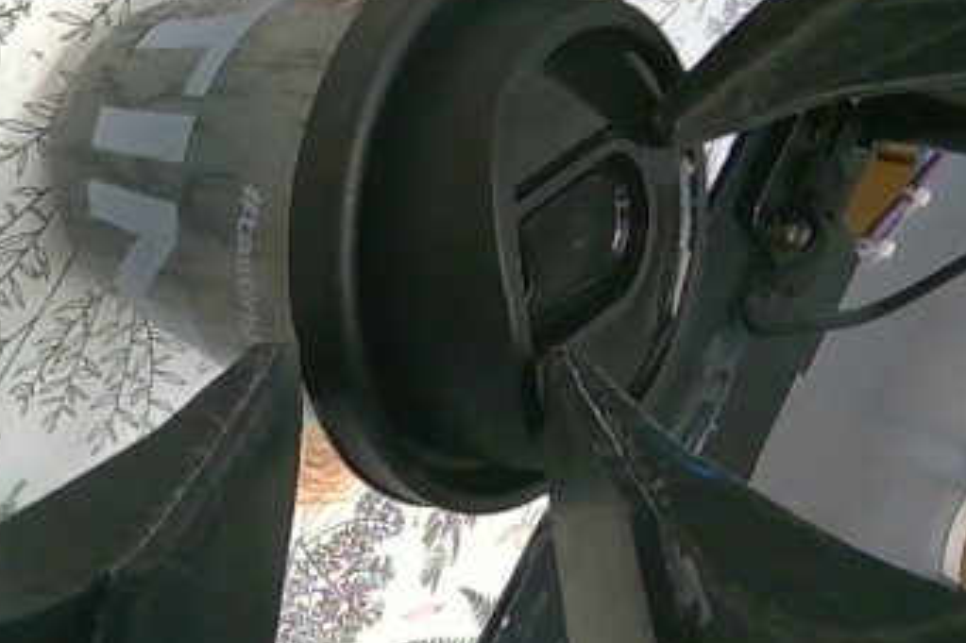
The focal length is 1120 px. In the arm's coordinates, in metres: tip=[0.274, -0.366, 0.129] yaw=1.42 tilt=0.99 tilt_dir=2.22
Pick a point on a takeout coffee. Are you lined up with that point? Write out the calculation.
Takeout coffee: pixel (395, 230)
Where the gripper would land if lowered vertically: (420, 374)
Error right in the picture: about -0.001 m
Error up in the picture: about 0.019 m
Picture right, in the arm's axes = (cos(yaw), sin(yaw)) = (cos(1.42), sin(1.42)) = (0.150, 0.989)
Picture up, in the arm's axes = (-sin(yaw), cos(yaw)) = (-0.989, 0.150)
Move = error right * picture right + error up * picture up = -0.001 * (0.150, 0.989) + 0.019 * (-0.989, 0.150) = (-0.019, 0.002) m
Goal = tip + move = (0.274, -0.366) + (-0.019, 0.002) = (0.255, -0.364) m
Length of the move = sqrt((-0.019)^2 + 0.002^2) = 0.019 m
Lined up (within 0.02 m)? 0.019 < 0.02, so yes
